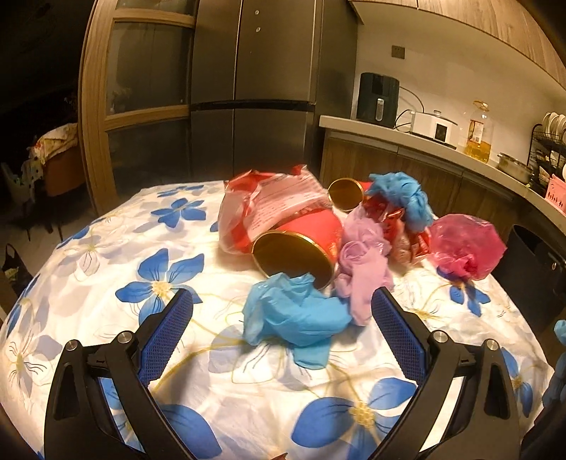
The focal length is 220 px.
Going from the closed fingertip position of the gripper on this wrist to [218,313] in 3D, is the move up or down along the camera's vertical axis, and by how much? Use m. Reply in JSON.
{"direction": "down", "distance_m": 0.034}

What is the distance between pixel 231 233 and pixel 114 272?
5.42 inches

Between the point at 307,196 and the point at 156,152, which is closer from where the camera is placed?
the point at 307,196

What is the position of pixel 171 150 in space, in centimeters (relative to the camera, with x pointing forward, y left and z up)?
(110.4, 64.8, 47.7)

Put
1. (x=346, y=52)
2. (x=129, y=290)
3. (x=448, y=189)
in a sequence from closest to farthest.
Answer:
(x=129, y=290) < (x=448, y=189) < (x=346, y=52)

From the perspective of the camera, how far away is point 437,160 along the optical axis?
0.663 m

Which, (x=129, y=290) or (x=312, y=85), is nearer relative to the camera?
(x=129, y=290)

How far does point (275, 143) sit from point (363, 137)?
36.4 centimetres

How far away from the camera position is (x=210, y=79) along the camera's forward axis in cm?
85.1

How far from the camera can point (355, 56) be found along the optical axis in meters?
0.985

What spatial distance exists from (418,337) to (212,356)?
0.133m

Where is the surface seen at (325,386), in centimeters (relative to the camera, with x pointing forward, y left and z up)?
(12.4, -3.1, -11.0)

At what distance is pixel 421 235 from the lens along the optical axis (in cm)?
23.1

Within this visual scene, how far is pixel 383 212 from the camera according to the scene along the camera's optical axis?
0.241 metres

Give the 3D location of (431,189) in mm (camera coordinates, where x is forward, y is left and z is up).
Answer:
(723, -609, 169)

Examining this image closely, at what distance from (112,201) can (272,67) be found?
3.165 ft

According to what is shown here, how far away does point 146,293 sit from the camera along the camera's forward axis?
0.168m

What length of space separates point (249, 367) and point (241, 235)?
12.0 cm

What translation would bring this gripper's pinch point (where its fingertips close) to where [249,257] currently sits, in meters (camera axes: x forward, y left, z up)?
(0.108, 0.034, 0.006)

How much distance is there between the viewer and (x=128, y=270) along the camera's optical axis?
18.6 cm

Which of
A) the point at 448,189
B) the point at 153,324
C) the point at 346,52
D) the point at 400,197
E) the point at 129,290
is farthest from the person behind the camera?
the point at 346,52

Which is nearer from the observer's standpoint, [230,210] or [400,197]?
[230,210]

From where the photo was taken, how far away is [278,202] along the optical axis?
0.220m

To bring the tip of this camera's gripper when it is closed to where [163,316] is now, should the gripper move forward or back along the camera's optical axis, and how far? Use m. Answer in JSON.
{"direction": "back", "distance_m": 0.052}

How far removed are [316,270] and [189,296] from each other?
0.358 ft

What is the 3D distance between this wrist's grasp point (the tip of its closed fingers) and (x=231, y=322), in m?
0.066

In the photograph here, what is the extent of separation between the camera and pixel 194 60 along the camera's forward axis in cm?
84.2
